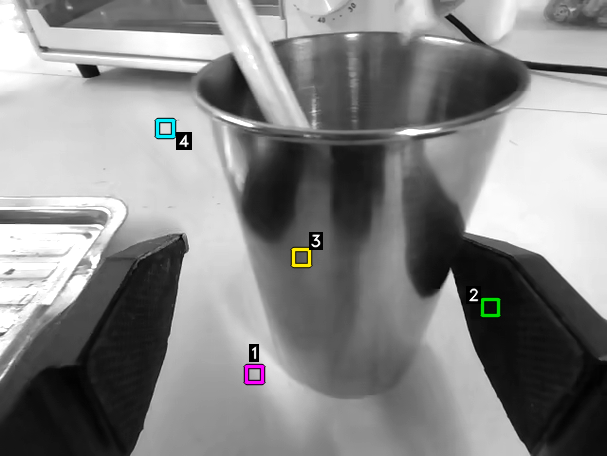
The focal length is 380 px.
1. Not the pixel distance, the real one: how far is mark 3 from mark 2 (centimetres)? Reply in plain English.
Somewhere around 4.2 cm.
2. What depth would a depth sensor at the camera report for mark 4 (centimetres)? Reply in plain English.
I'd estimate 24.9 cm.
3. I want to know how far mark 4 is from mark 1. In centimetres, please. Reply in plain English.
19.0 cm
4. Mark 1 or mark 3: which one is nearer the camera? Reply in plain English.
Mark 3 is closer to the camera.
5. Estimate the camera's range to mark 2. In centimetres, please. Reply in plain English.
I'd estimate 7.8 cm.
